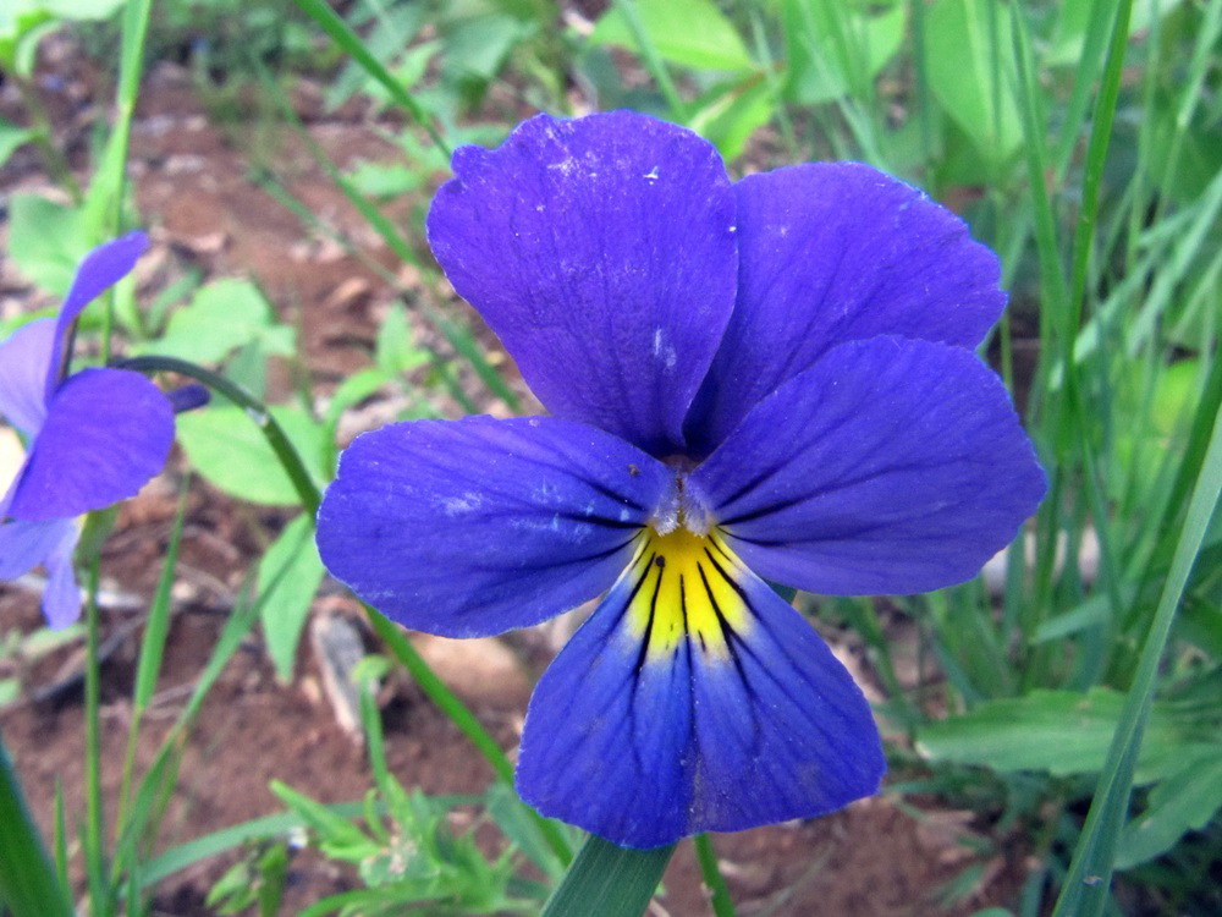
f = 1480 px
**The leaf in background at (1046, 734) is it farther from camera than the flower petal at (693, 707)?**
yes

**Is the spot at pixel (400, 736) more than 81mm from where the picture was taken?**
yes

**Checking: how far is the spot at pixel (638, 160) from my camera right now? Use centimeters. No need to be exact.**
8cm or so.

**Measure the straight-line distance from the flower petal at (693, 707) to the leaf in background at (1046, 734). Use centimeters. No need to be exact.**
~4cm

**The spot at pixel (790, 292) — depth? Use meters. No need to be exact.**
That's 0.08m.

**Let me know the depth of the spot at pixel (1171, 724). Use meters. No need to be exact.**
0.11m.

